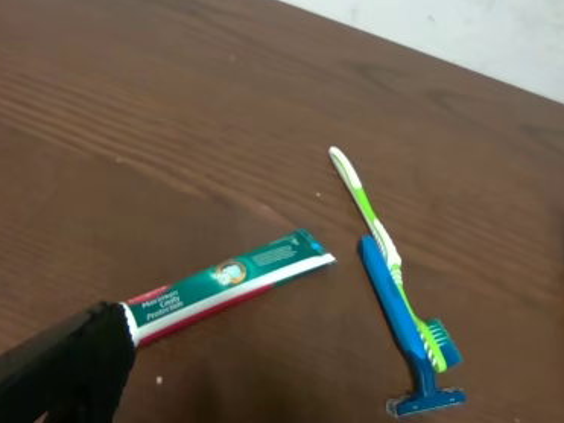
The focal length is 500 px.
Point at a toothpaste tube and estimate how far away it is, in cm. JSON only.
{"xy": [186, 302], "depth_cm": 23.9}
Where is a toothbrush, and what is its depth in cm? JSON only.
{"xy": [438, 346], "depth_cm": 27.2}
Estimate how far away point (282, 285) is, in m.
0.286
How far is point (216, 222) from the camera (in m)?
0.308
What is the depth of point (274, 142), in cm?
38.5
